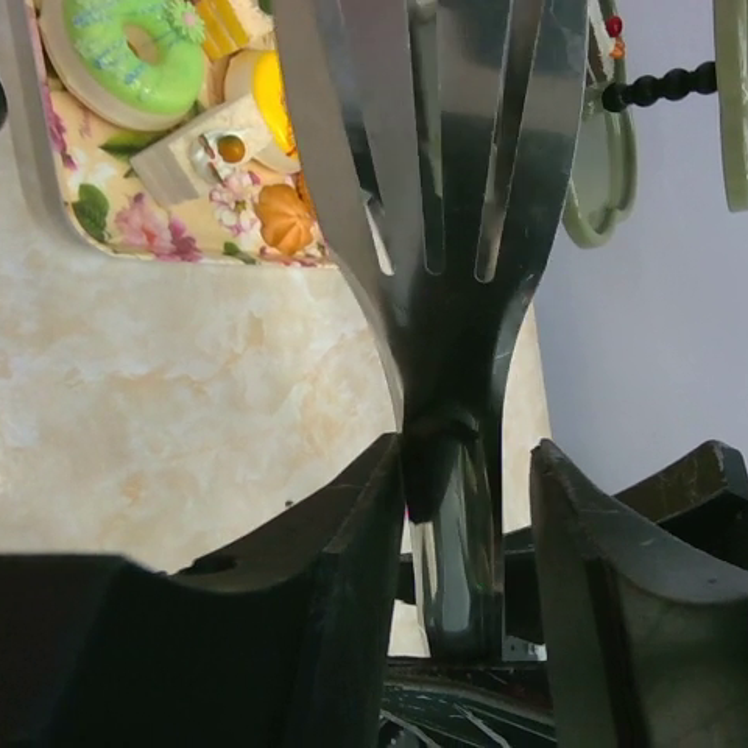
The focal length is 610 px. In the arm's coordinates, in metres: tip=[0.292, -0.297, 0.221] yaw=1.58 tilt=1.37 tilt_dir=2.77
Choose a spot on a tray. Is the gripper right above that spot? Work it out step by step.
Tray: at (134, 234)
Going straight down, the gripper lands at: (34, 490)
Error right in the picture ≈ 0.019 m
Error up in the picture ≈ 0.124 m
Picture right, in the arm's axes = (cos(yaw), sin(yaw)) = (cos(1.58), sin(1.58)) = (-0.009, 1.000)
Picture up, in the arm's axes = (-sin(yaw), cos(yaw)) = (-1.000, -0.009)
Move = error right * picture right + error up * picture up = 0.019 * (-0.009, 1.000) + 0.124 * (-1.000, -0.009) = (-0.124, 0.018) m
Target = tip + move = (0.292, -0.297) + (-0.124, 0.018) = (0.168, -0.279) m
Distance to move = sqrt((-0.124)^2 + 0.018^2) = 0.125 m
Lined up (within 0.02 m)? 0.125 >= 0.02, so no
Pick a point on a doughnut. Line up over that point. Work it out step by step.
Doughnut: at (145, 44)
Going straight down, the gripper lands at: (34, 490)
Error right in the picture ≈ -0.008 m (as if seen from straight overhead; perspective puts the point's pixel right of the landing spot)
Error up in the picture ≈ 0.199 m
Picture right, in the arm's axes = (cos(yaw), sin(yaw)) = (cos(1.58), sin(1.58)) = (-0.009, 1.000)
Picture up, in the arm's axes = (-sin(yaw), cos(yaw)) = (-1.000, -0.009)
Move = error right * picture right + error up * picture up = -0.008 * (-0.009, 1.000) + 0.199 * (-1.000, -0.009) = (-0.199, -0.010) m
Target = tip + move = (0.292, -0.297) + (-0.199, -0.010) = (0.093, -0.307) m
Distance to move = sqrt((-0.199)^2 + (-0.010)^2) = 0.199 m
Lined up before the move (within 0.02 m)? 0.199 >= 0.02, so no
